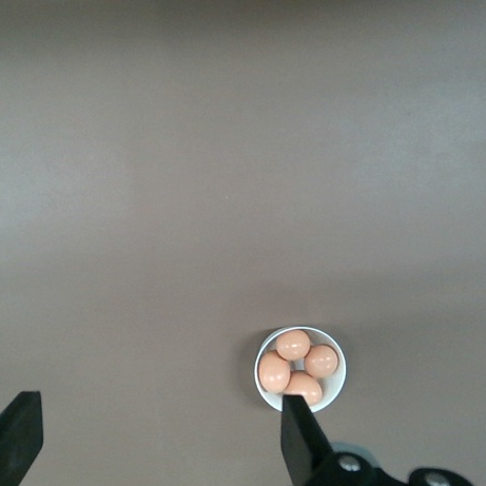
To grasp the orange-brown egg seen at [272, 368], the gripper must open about 1.6 inches.
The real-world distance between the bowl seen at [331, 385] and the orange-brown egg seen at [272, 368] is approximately 3.3 inches.
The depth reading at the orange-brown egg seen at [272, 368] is 20.6 inches.
